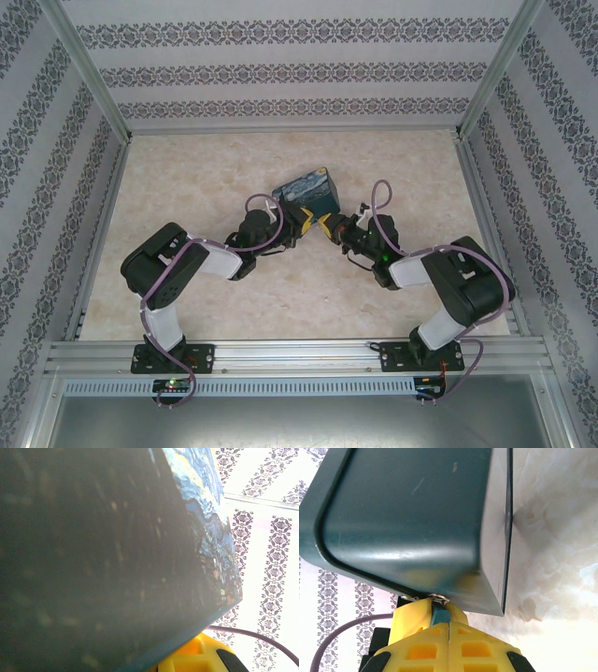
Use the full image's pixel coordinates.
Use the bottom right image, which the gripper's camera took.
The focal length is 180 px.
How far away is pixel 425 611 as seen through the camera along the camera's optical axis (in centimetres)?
11.3

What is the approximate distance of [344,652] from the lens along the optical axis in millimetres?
670

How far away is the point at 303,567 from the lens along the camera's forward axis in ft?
2.378

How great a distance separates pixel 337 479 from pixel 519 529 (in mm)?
192

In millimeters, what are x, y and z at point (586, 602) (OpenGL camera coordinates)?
(105, -31, -139)

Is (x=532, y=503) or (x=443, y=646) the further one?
(x=532, y=503)

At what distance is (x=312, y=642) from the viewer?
0.664 metres

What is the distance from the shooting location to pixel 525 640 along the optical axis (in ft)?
0.750

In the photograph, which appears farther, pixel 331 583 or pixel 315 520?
pixel 331 583

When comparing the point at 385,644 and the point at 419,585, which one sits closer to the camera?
the point at 419,585

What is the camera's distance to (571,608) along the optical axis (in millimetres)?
154

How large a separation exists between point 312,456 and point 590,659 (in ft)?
2.309

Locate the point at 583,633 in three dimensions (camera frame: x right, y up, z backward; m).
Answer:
(0.107, -0.056, -0.144)

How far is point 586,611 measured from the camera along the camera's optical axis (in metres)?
0.140

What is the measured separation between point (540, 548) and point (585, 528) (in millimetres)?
52

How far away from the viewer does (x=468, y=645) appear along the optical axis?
71 mm

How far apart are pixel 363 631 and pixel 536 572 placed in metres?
0.705
